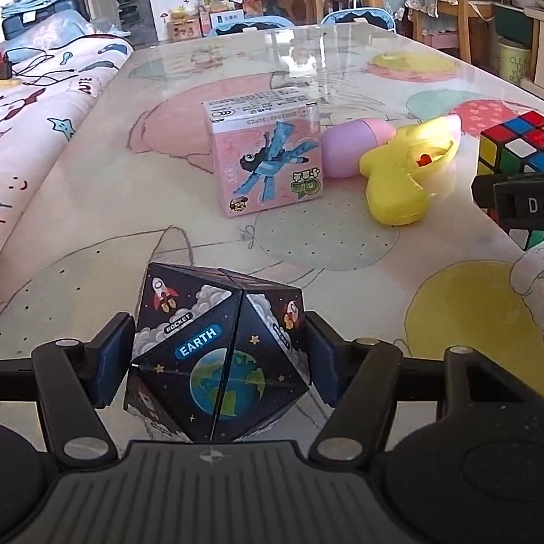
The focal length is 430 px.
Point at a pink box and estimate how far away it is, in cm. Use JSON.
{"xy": [267, 133], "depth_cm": 24.6}
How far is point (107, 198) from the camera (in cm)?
32.2
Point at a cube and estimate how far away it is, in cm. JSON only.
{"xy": [218, 364], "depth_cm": 11.4}
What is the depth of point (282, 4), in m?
3.70
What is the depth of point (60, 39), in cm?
152.3
